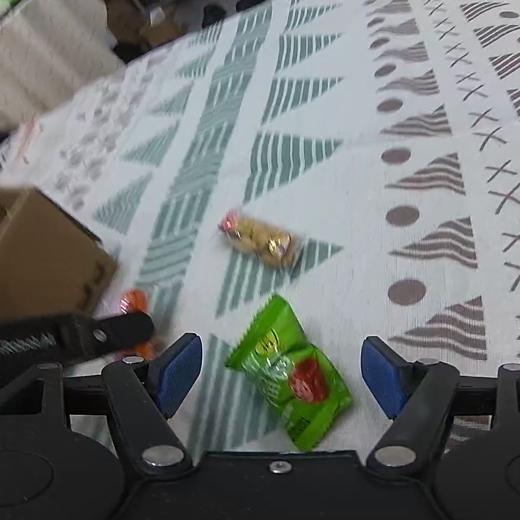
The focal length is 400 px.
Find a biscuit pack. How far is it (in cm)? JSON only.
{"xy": [261, 237], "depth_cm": 21.8}
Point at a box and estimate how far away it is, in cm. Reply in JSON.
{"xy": [15, 259], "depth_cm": 21.1}
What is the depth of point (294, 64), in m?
0.350
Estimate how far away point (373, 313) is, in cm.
18.0
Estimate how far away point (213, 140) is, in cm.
33.4
